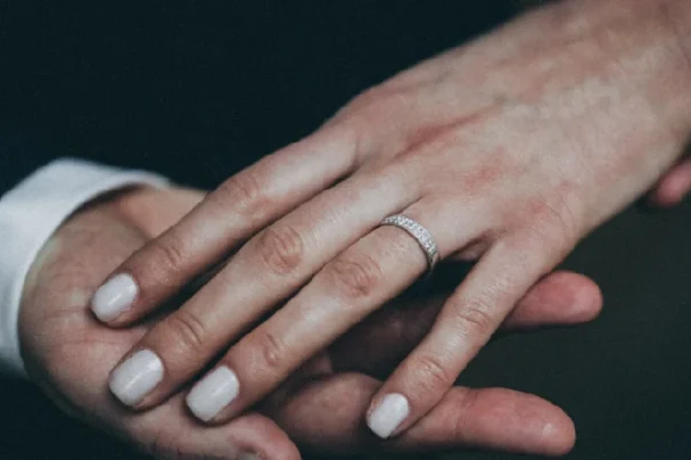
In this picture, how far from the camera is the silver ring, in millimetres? 277mm.
